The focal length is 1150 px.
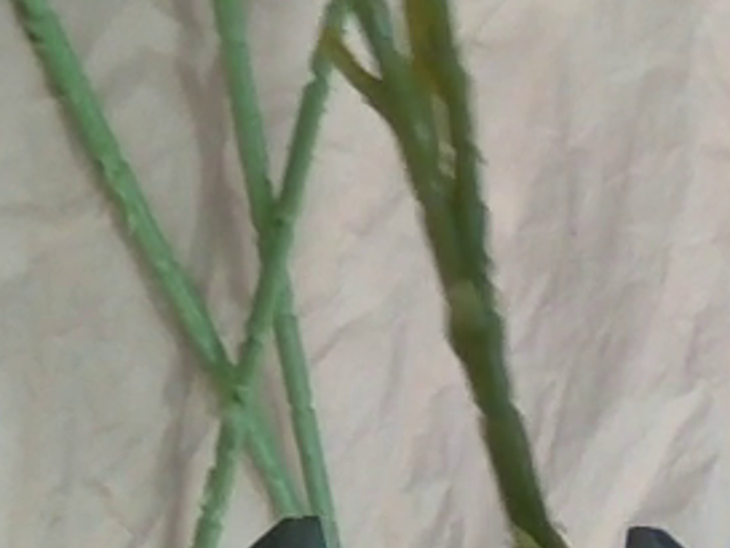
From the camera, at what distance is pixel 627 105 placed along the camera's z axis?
31.1 centimetres

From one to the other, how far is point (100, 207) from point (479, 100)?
109mm

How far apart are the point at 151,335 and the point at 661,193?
0.16 metres

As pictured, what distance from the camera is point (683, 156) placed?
0.32 meters

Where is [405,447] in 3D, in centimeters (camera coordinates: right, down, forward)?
(1.0, 4.2, 27.8)

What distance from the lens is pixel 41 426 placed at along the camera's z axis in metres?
0.19

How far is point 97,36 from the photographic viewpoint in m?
0.19

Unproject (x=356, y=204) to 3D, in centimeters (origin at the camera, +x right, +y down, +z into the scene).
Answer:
(-0.1, -1.4, 24.9)

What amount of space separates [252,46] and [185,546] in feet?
0.32

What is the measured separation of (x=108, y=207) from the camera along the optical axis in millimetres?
199

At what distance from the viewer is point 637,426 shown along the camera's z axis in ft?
1.04

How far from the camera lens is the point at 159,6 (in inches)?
7.86

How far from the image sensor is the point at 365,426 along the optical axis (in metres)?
0.27

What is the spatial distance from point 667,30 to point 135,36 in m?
0.17

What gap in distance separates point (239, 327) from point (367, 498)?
0.07 meters

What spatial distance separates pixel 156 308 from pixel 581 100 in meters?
0.14

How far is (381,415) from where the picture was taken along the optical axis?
0.884 ft

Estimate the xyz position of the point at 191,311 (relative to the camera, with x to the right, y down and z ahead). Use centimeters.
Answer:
(-3.1, 0.7, 21.4)
